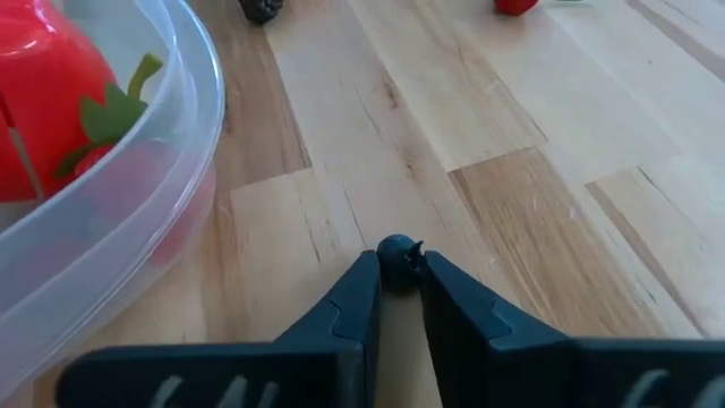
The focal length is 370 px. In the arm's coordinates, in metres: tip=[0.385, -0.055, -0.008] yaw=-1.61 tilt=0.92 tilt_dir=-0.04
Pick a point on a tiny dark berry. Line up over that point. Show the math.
Tiny dark berry: pixel (395, 249)
Spot straight below the gripper: (406, 268)
Error right in the picture ~ -0.003 m
Error up in the picture ~ 0.004 m
Picture right, in the arm's axes = (cos(yaw), sin(yaw)) = (cos(-1.61), sin(-1.61)) = (-0.039, -0.999)
Picture up, in the arm's axes = (-sin(yaw), cos(yaw)) = (0.999, -0.039)
Move = error right * picture right + error up * picture up = -0.003 * (-0.039, -0.999) + 0.004 * (0.999, -0.039) = (0.004, 0.003) m
New position = tip + move = (0.385, -0.055) + (0.004, 0.003) = (0.389, -0.052) m
Distance to move = sqrt(0.004**2 + 0.003**2) = 0.005 m
Lined up already (within 0.02 m)? 0.005 < 0.02, so yes
